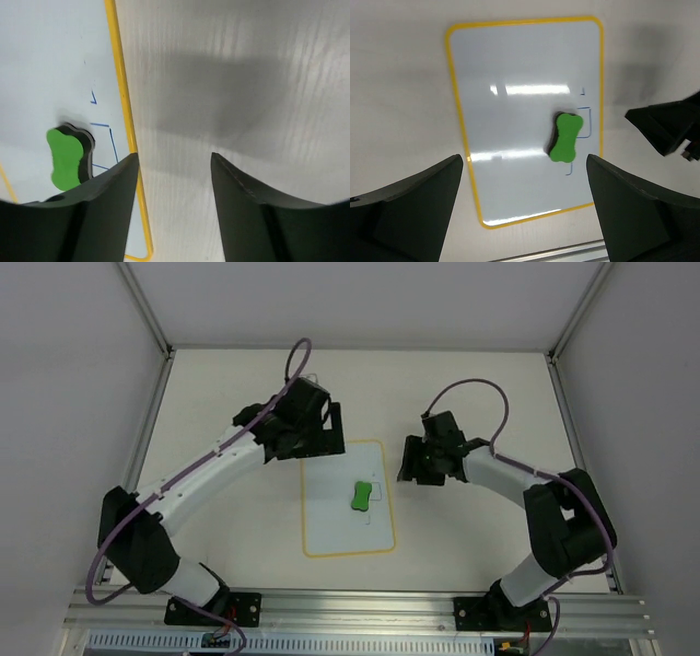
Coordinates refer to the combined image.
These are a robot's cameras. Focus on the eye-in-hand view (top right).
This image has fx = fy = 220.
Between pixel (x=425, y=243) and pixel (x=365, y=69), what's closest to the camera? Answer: Pixel (x=425, y=243).
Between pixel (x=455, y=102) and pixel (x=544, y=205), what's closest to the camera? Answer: Pixel (x=455, y=102).
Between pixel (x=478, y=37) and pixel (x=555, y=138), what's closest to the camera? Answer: Pixel (x=478, y=37).
